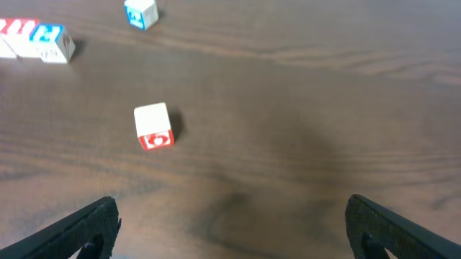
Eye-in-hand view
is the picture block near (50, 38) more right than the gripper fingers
no

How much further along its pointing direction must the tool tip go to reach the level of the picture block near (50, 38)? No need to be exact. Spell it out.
two hundred three millimetres

